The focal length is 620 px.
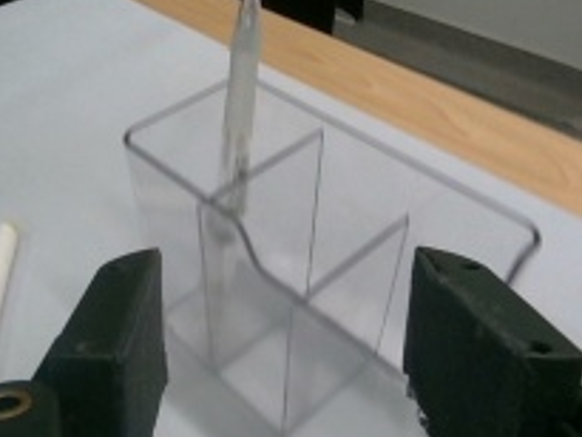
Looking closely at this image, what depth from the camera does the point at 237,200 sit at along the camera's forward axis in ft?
0.691

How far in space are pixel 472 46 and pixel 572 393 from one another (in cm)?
186.5

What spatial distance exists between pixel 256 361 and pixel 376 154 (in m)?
0.085

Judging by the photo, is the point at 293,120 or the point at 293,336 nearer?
the point at 293,336

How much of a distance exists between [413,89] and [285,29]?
0.136 m

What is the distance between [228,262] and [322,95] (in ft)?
0.845

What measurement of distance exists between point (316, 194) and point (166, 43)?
0.287 metres

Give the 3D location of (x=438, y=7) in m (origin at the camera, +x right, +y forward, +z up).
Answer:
(0.411, 1.839, 0.595)

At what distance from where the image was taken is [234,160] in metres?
0.244

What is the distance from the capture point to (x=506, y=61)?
1.769 meters

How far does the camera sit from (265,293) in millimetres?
190

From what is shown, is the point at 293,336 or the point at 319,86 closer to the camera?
the point at 293,336

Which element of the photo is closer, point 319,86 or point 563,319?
point 563,319

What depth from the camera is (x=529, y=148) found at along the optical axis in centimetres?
42.6

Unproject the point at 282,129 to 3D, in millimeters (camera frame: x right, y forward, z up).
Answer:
(-4, 239, 34)

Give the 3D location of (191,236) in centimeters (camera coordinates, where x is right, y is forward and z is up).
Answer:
(-3.4, 21.0, -0.6)

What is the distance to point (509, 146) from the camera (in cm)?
43.0

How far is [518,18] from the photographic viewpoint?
1.704 meters

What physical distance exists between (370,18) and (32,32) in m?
1.637

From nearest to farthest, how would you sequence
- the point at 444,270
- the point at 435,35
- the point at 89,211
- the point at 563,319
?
the point at 444,270, the point at 563,319, the point at 89,211, the point at 435,35

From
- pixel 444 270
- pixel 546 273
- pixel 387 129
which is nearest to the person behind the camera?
pixel 444 270

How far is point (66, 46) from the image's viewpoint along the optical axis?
474 mm

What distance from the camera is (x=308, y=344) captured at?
7.33 inches
